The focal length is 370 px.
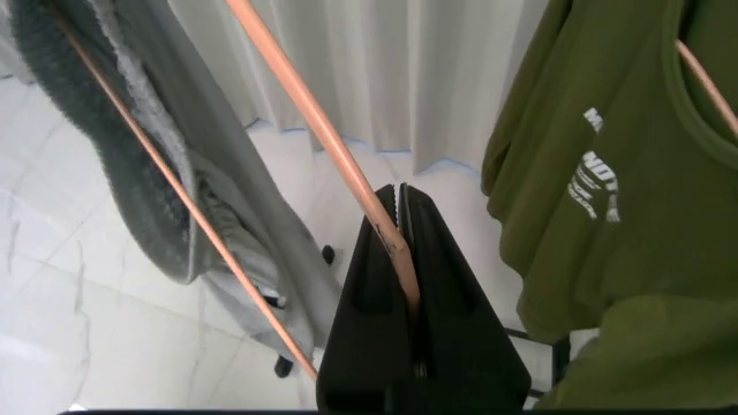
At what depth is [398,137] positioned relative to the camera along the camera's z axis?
4.566 feet

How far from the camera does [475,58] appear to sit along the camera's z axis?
1018mm

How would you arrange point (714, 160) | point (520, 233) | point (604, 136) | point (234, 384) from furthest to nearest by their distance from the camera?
point (234, 384)
point (520, 233)
point (604, 136)
point (714, 160)

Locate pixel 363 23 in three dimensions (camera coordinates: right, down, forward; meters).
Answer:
(0.005, -0.522, 1.057)

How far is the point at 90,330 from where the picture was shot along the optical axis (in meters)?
1.15

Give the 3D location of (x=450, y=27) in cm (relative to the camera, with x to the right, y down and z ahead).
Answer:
(22.7, -46.5, 95.6)

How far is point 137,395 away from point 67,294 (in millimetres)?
460

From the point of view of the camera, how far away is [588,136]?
38.6cm

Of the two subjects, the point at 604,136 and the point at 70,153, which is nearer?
the point at 604,136

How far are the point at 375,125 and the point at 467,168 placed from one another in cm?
37.5

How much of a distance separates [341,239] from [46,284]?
1.01 meters

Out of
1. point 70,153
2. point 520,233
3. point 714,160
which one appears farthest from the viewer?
point 70,153

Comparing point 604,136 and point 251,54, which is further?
point 251,54

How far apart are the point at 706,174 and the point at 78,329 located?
150.2 cm

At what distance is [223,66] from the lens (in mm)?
1380

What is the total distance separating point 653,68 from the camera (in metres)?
0.30

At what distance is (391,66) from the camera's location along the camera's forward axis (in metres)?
1.15

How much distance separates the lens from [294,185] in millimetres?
1422

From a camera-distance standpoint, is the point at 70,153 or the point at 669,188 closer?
the point at 669,188

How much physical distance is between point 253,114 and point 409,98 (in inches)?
28.77

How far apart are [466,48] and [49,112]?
76.99 inches

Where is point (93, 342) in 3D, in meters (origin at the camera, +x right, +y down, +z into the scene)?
(-0.817, 0.414, 1.133)

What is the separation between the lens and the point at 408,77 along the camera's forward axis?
1.16 meters
